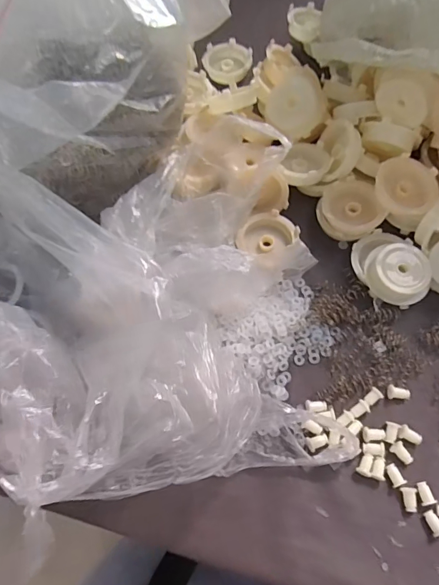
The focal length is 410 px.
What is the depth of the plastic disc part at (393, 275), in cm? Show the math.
Edges: (364, 274), (431, 274)
True span ~ 6.0 cm
Span in pixels = 431 - 364 = 67 px
Depth = focal length * true span / span in pixels = 410 * 6.0 / 67 = 36.7 cm
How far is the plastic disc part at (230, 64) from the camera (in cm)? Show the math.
Edges: (201, 61), (252, 61)
True span ~ 6.3 cm
Span in pixels = 252 - 201 = 51 px
Depth = focal length * true span / span in pixels = 410 * 6.3 / 51 = 50.6 cm
